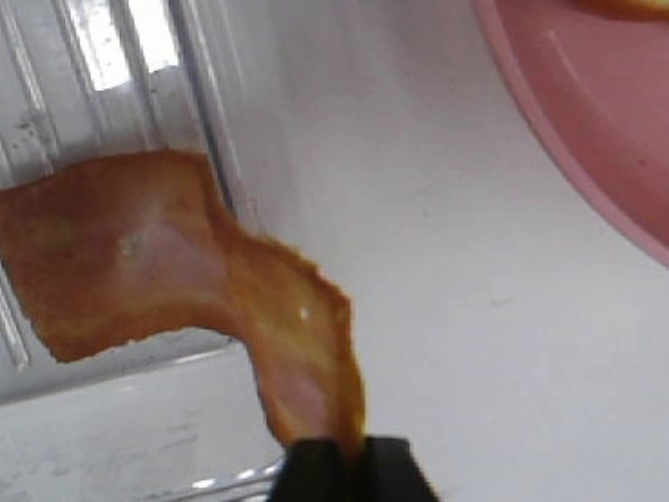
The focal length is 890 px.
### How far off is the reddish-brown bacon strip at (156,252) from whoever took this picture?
The reddish-brown bacon strip at (156,252) sits about 0.188 m away.

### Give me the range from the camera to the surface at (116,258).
Its depth is about 0.188 m.

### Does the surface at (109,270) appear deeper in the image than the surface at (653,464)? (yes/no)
No

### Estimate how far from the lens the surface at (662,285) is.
It's roughly 0.213 m from the lens.

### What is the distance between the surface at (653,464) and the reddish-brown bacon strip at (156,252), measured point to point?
Straight line: 0.138 m.

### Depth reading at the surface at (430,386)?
Around 0.217 m.

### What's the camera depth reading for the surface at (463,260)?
0.206 m.

